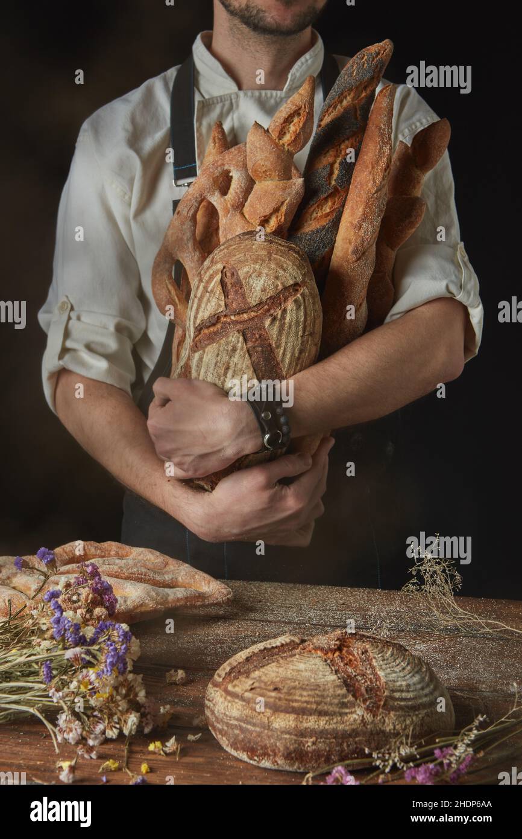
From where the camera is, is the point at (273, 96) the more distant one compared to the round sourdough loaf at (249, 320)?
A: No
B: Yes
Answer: B
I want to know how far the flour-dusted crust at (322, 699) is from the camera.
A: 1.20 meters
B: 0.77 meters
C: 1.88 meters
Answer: A
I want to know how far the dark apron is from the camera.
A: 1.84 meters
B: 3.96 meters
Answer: A
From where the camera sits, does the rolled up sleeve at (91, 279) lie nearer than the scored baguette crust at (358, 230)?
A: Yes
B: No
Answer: B
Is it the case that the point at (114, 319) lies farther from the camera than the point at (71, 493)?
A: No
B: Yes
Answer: A
